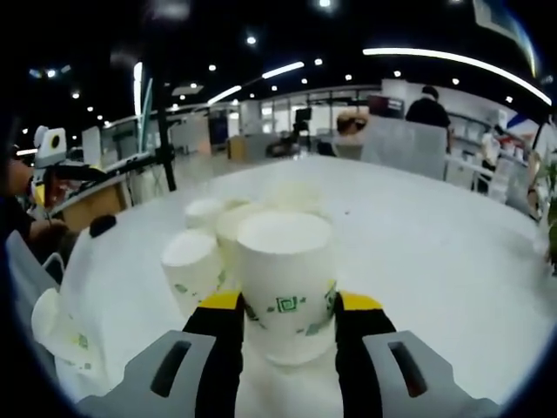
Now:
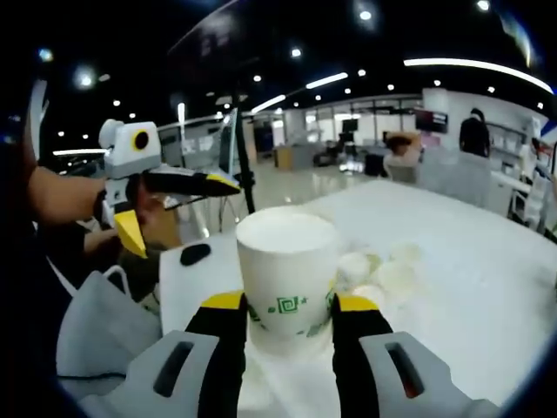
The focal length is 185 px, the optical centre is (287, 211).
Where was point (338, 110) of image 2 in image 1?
[294, 101]
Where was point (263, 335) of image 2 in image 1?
moved
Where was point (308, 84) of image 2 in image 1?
[264, 73]
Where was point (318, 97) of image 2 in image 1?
[274, 88]
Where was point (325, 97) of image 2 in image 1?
[281, 88]
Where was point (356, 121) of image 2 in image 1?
[310, 110]
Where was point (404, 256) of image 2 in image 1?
[287, 197]
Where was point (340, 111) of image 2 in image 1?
[297, 103]
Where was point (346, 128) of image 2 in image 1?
[300, 117]
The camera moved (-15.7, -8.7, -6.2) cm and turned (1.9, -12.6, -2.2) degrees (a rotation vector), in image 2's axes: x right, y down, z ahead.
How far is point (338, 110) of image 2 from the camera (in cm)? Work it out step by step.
Match in image 1: (294, 101)
Lens distortion: too large to triangulate
Estimated depth ≈ 494.8 cm
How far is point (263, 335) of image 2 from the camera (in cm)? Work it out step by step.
Match in image 1: it moved, so can't triangulate
Estimated depth ≈ 9.3 cm
